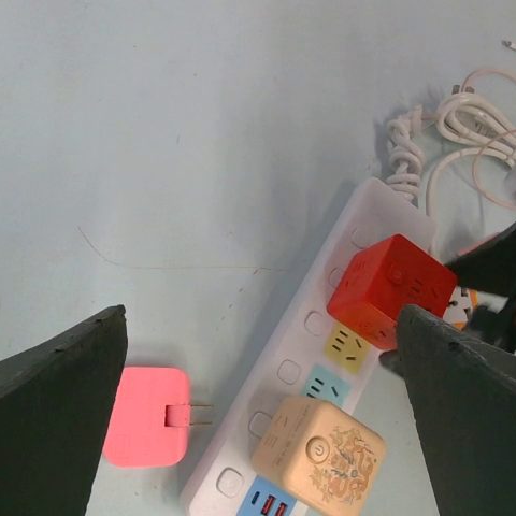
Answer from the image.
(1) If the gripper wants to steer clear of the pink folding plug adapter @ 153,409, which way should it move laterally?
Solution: right
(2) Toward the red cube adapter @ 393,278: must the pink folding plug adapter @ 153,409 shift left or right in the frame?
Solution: right
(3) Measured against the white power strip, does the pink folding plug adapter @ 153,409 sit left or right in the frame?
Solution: left
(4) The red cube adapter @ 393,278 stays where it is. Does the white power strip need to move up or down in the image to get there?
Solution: up
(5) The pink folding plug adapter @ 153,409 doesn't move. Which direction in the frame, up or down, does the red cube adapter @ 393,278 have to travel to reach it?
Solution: down
